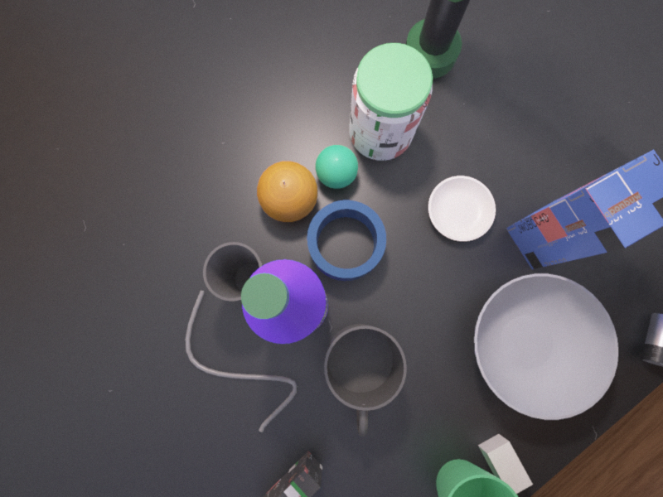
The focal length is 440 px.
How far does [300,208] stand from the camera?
549mm

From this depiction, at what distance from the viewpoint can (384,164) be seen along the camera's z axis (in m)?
0.616

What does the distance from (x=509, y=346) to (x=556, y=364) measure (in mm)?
62

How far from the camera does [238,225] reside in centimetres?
60.5

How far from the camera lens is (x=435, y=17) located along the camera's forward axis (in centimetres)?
53.5

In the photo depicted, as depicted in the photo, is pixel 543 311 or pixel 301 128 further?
pixel 301 128

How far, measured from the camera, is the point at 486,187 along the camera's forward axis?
0.593 m

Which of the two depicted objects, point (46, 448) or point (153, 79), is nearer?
point (46, 448)

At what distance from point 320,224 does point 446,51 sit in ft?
0.968

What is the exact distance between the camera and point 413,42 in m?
0.605

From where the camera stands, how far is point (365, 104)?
0.486 meters

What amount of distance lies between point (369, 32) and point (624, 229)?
0.437m

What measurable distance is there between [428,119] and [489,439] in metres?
0.432

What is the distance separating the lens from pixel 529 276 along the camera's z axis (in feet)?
1.753

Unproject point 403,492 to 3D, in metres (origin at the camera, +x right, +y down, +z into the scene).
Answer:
(0.089, 0.304, 0.553)

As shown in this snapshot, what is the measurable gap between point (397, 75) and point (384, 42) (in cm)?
19.7

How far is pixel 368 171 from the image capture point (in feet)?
2.017

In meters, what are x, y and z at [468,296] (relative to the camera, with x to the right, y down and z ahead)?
(0.182, 0.063, 0.589)

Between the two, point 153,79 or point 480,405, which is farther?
point 153,79

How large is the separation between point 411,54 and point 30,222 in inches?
21.39

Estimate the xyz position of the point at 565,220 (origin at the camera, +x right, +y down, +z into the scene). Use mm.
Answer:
(246, -29, 466)
